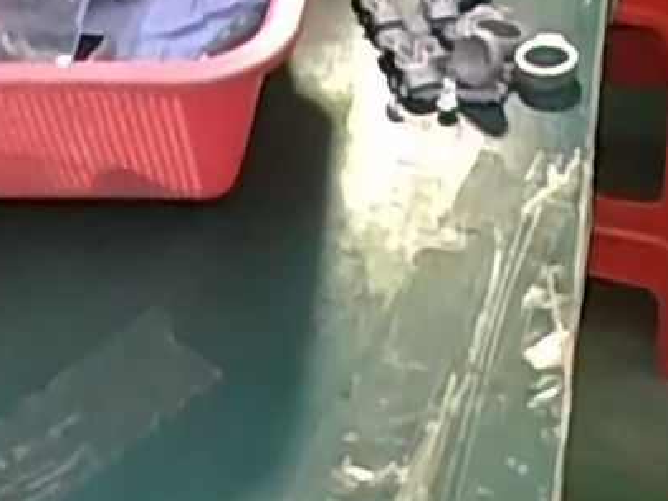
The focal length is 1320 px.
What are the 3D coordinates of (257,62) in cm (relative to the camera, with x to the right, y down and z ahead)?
(-2.6, -6.3, 44.0)

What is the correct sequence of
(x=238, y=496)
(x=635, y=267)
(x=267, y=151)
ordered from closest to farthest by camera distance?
(x=238, y=496)
(x=267, y=151)
(x=635, y=267)

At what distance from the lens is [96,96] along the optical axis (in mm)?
440

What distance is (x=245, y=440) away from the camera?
1.400 ft

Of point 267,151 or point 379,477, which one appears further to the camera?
point 267,151

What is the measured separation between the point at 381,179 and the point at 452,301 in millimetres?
69

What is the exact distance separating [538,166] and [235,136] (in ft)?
0.412

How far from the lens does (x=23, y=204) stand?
1.665ft

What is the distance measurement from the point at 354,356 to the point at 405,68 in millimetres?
166

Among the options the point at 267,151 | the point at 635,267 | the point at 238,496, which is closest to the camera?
the point at 238,496

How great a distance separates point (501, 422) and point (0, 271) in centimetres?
19.1

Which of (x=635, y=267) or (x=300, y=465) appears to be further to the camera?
(x=635, y=267)

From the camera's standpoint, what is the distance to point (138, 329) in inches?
18.09

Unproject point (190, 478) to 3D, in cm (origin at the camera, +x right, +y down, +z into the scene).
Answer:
(-4.5, 7.1, 40.9)

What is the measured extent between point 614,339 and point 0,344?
1.023 meters

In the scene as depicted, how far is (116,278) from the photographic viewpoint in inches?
18.92

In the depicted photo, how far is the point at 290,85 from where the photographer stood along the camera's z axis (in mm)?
563

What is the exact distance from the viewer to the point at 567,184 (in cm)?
51.3

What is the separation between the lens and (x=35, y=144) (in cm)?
47.4

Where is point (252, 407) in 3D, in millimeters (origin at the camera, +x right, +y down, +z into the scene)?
(-27, 52, 437)

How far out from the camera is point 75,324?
462 mm

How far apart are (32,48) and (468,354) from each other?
20.9 cm

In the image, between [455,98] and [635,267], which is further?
[635,267]
